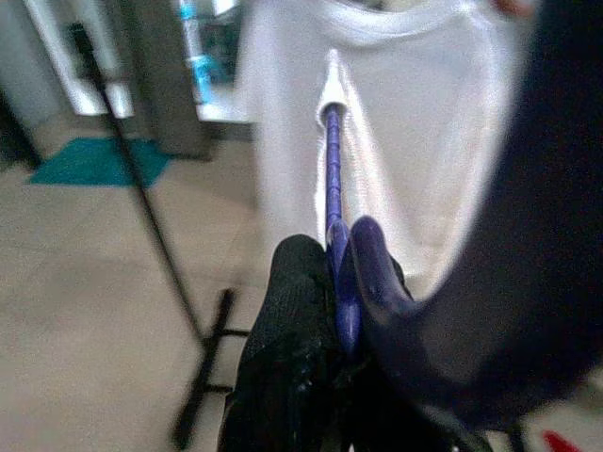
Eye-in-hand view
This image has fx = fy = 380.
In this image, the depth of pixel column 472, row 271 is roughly 0.06m.
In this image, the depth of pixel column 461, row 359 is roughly 0.06m.
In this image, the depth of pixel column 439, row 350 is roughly 0.07m.
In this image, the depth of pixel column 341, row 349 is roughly 0.07m.
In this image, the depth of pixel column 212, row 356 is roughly 0.88m.
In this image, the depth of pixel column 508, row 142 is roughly 0.06m.
